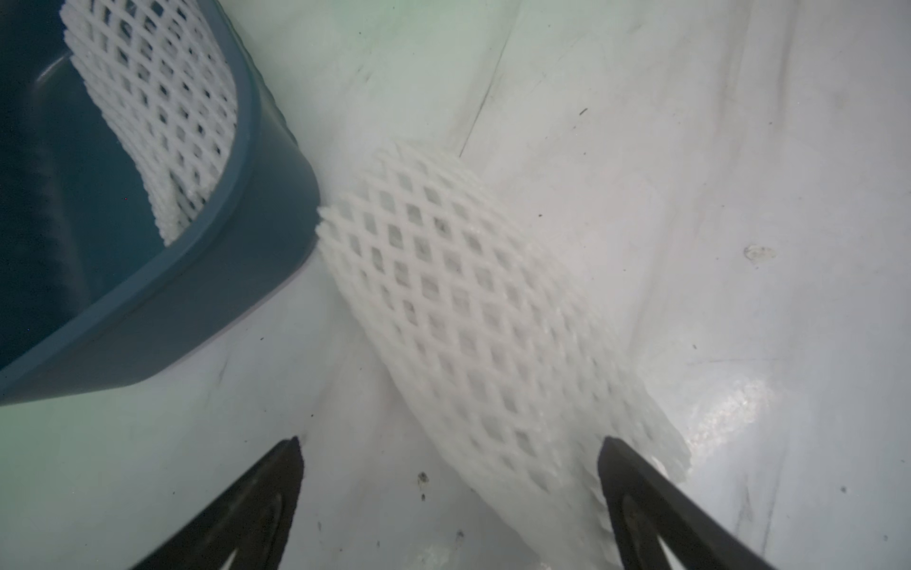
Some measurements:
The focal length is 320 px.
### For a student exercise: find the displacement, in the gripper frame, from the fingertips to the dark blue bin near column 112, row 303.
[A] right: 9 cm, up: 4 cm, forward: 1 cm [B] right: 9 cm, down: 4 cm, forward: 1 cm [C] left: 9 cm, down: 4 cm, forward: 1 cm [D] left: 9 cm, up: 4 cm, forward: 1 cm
D

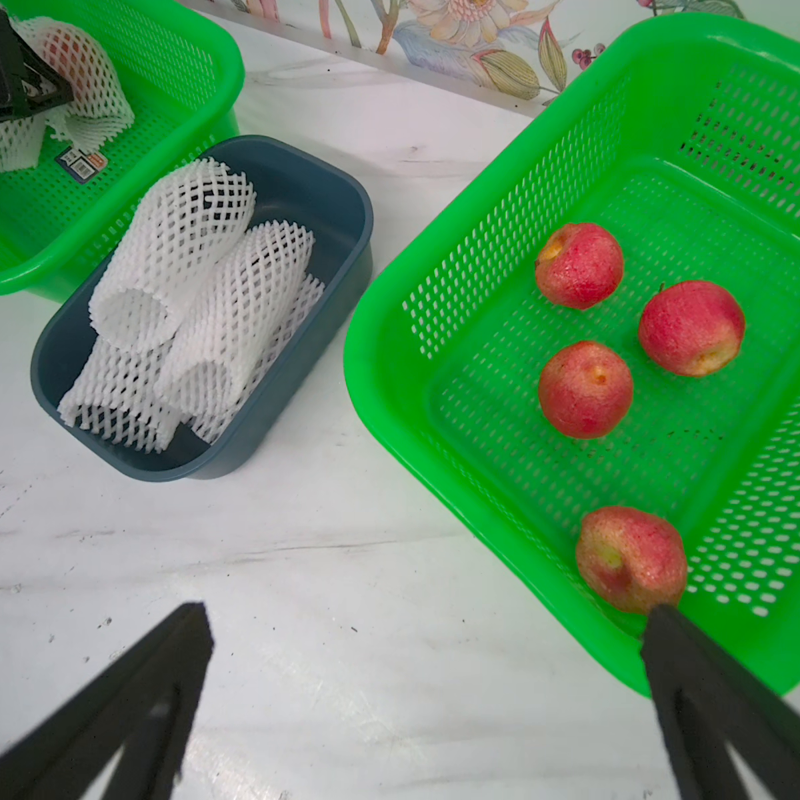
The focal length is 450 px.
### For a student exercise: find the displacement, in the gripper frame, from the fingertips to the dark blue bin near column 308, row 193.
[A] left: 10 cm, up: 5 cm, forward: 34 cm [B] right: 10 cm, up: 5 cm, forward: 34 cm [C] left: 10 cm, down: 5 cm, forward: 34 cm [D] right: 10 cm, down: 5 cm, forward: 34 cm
A

